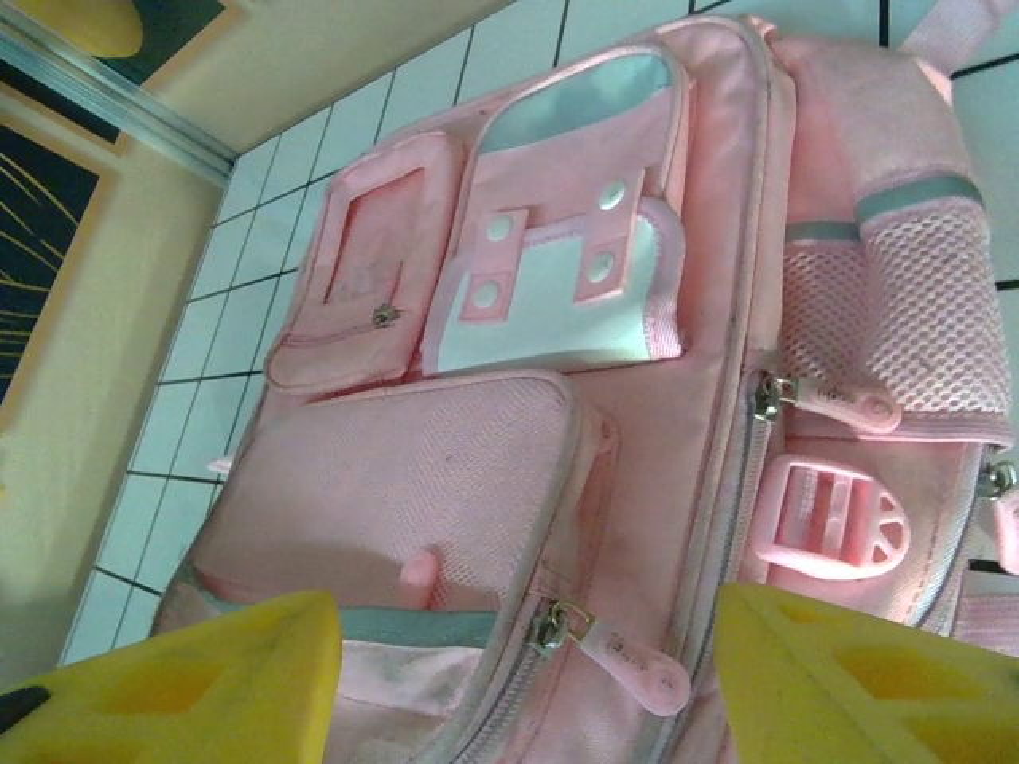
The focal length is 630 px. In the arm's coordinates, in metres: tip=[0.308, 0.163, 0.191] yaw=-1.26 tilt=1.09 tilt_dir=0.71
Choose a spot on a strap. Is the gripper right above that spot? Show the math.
Strap: at (952, 27)
Spot straight below the gripper: (749, 662)
Gap right in the picture ≈ 0.110 m
Gap up in the picture ≈ 0.245 m
Picture right, in the arm's axes = (cos(yaw), sin(yaw)) = (cos(-1.26), sin(-1.26)) = (0.306, -0.952)
Picture up, in the arm's axes = (-sin(yaw), cos(yaw)) = (0.952, 0.306)
Move = gap right · picture right + gap up · picture up = 0.110 · (0.306, -0.952) + 0.245 · (0.952, 0.306) = (0.267, -0.030) m
Goal = tip + move = (0.308, 0.163) + (0.267, -0.030) = (0.575, 0.133) m
Length of the move = √(0.267² + (-0.030)²) = 0.269 m
Lined up (within 0.02 m)? 0.269 ≥ 0.02, so no
